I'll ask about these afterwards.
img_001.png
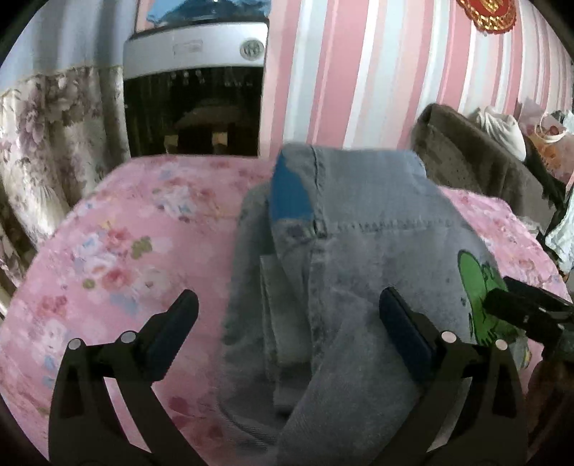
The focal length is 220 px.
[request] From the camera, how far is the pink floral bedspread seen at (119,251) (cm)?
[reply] 17.9 cm
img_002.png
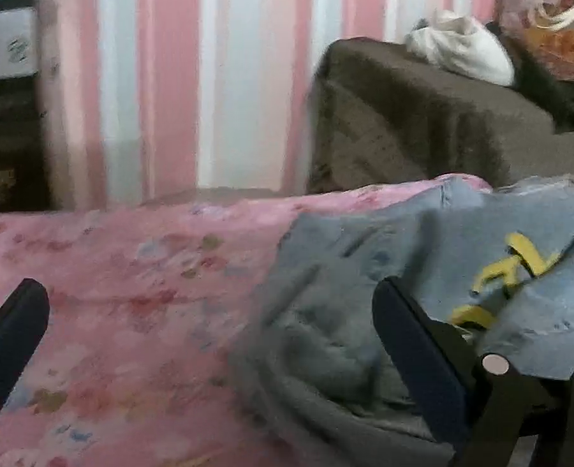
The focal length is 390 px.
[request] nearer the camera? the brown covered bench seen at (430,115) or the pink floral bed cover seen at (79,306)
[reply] the pink floral bed cover
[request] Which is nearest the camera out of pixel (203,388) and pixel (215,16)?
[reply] pixel (203,388)
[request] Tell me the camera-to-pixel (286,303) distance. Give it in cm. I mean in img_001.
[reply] 13.0 cm
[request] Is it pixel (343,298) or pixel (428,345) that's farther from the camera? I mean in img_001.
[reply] pixel (343,298)
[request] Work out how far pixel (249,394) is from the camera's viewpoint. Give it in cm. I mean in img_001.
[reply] 10.5 cm
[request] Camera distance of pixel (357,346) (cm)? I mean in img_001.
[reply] 9.0 cm
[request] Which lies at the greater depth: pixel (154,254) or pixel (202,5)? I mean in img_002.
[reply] pixel (202,5)
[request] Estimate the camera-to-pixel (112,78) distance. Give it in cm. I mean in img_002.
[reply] 79.8 cm
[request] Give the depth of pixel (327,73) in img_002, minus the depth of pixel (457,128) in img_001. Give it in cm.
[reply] 42.3 cm
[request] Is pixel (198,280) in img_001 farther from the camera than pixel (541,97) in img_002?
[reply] no
